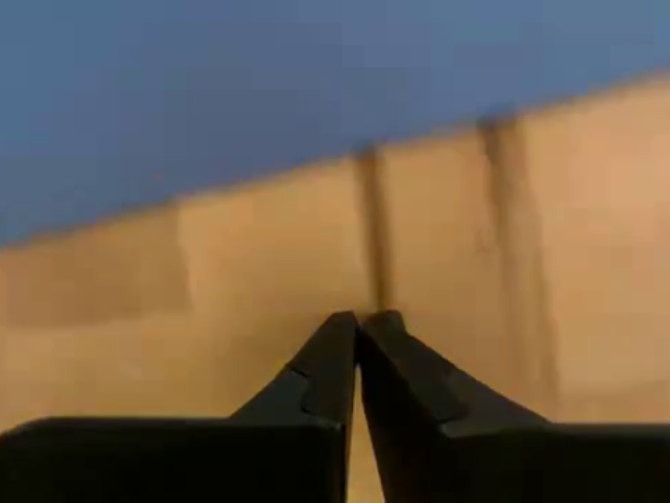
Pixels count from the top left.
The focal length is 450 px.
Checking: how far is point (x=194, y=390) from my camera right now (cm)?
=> 9.7
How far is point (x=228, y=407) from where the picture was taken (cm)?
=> 9.7
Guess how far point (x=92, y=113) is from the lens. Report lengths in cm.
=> 9.6
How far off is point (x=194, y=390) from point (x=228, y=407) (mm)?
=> 8
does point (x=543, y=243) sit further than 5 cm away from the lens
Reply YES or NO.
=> YES
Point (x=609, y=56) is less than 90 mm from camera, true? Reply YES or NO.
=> NO
